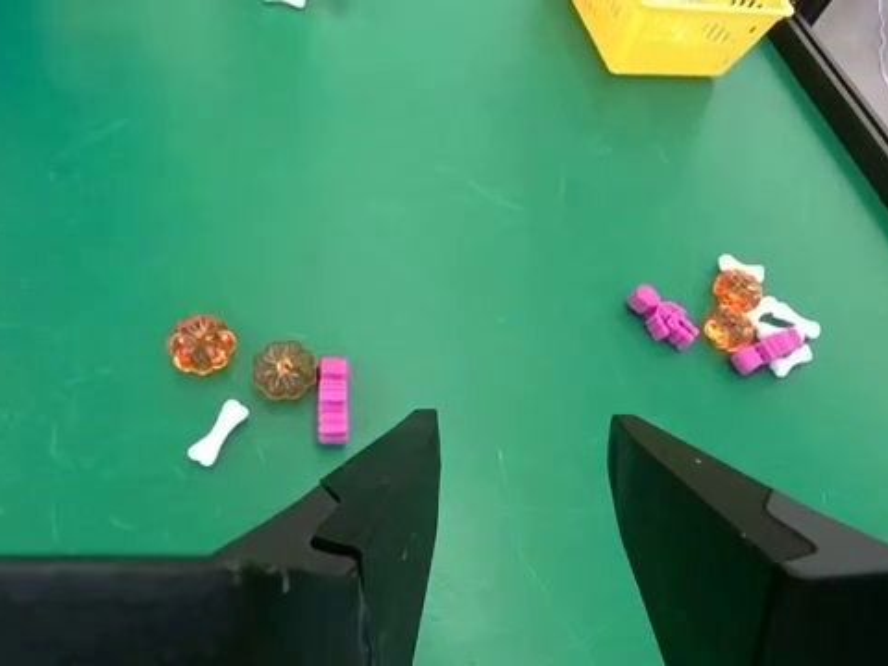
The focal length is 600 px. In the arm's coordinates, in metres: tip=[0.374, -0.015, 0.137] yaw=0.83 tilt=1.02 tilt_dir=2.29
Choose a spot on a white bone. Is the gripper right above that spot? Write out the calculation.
White bone: pixel (202, 452)
Going straight down, the gripper lands at: (437, 601)
Gap right in the image ≈ -0.088 m
Gap up in the image ≈ 0.043 m
Image right, in the arm's axes = (cos(yaw), sin(yaw)) = (cos(0.83), sin(0.83)) = (0.675, 0.738)
Image up, in the arm's axes = (-sin(yaw), cos(yaw)) = (-0.738, 0.675)
Move = gap right × image right + gap up × image up = -0.088 × (0.675, 0.738) + 0.043 × (-0.738, 0.675) = (-0.091, -0.036) m
New position = tip + move = (0.374, -0.015) + (-0.091, -0.036) = (0.283, -0.051) m
Length of the move = √((-0.091)² + (-0.036)²) = 0.098 m
Lined up (within 0.02 m)? 0.098 ≥ 0.02, so no
